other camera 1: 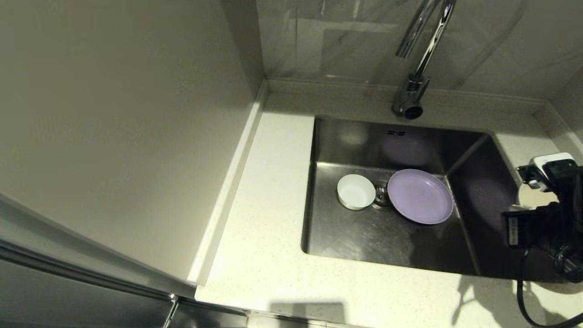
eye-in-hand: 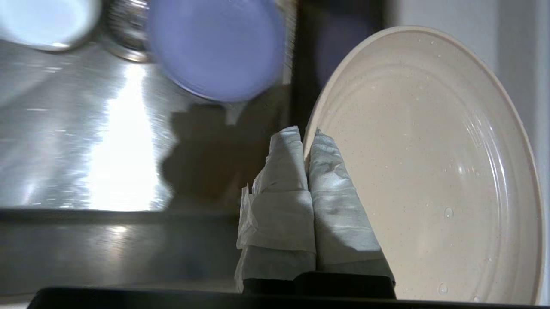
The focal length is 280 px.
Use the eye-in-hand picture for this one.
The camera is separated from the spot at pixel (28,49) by 33.4cm.
